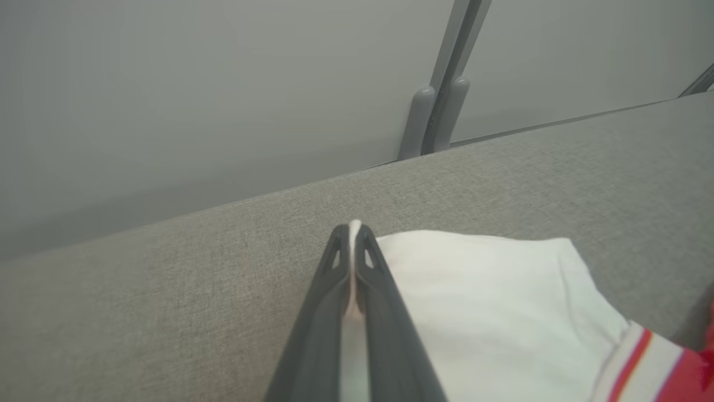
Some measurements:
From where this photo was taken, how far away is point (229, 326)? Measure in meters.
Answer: 0.116 m
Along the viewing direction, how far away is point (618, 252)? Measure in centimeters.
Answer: 14.6 cm
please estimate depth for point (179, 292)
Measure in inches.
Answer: 5.0 in
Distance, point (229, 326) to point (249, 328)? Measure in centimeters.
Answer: 0.9 cm
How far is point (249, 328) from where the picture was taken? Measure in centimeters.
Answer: 11.6 cm
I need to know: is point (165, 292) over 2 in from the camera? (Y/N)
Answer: Y
